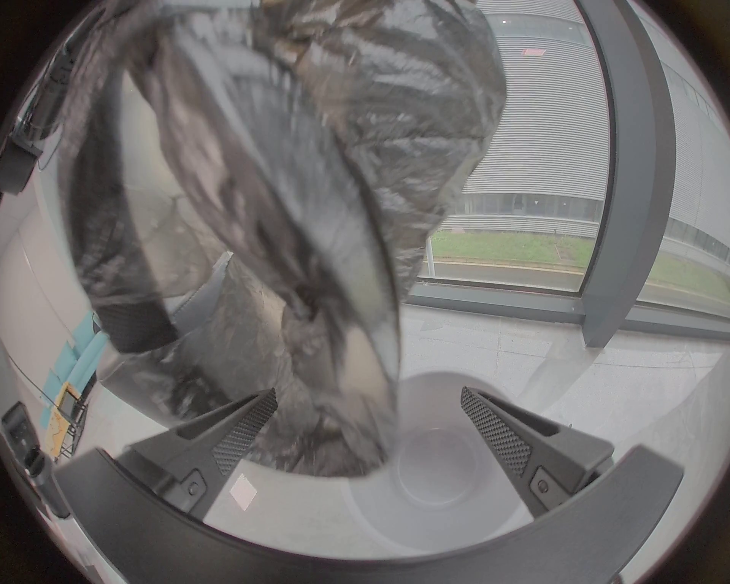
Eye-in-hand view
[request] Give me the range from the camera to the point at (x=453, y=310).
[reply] 25.1 inches
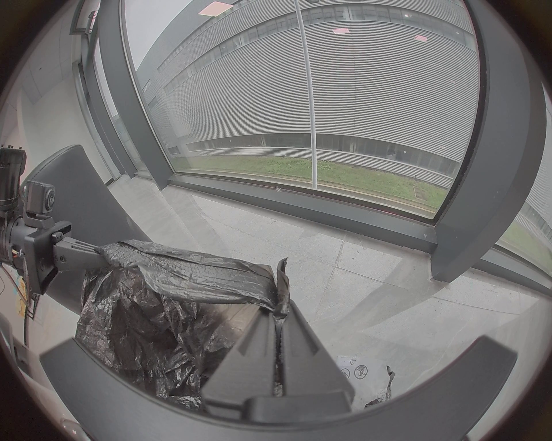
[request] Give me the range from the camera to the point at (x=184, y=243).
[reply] 19.2 inches
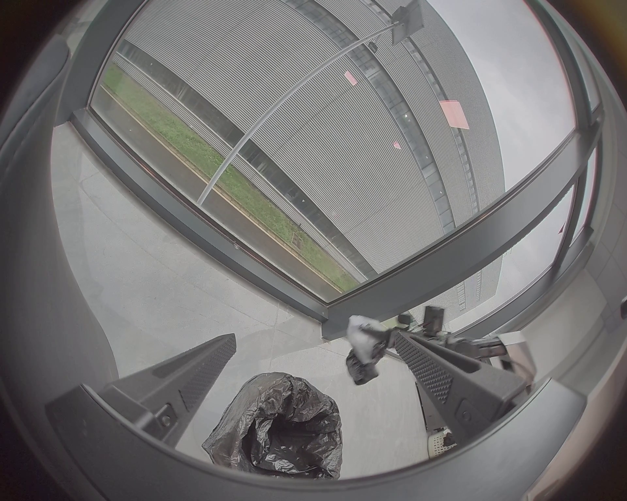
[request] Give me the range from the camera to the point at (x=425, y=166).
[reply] 16.8 inches
